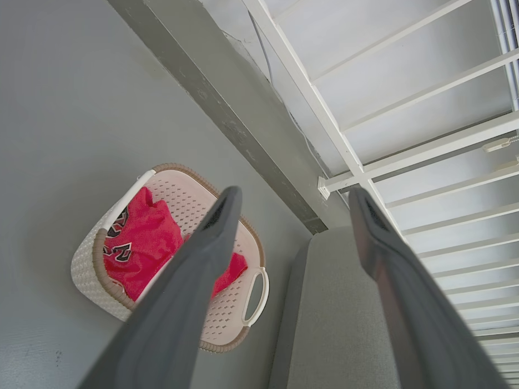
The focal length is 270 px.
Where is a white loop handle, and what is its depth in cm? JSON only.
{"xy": [250, 321], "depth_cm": 44.9}
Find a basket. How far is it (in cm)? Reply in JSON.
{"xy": [176, 185], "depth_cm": 46.6}
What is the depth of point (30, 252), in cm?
34.7
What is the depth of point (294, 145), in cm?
98.8
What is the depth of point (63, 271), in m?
0.371
